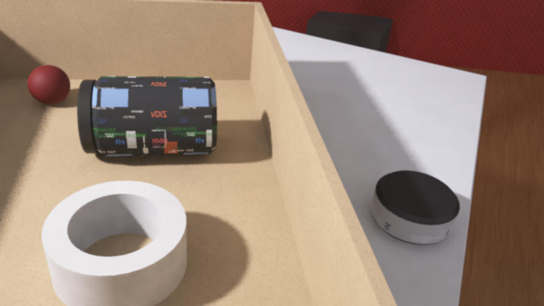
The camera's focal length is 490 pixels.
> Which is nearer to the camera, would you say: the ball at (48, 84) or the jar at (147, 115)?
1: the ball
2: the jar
2
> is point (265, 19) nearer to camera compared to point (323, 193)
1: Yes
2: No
2
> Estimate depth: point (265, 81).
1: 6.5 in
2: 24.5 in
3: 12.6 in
2
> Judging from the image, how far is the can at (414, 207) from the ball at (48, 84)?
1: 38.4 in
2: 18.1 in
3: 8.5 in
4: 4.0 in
2
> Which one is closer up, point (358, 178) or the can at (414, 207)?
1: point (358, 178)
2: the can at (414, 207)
2
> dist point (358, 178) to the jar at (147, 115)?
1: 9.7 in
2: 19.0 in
1
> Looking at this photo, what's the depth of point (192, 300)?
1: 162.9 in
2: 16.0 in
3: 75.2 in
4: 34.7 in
2
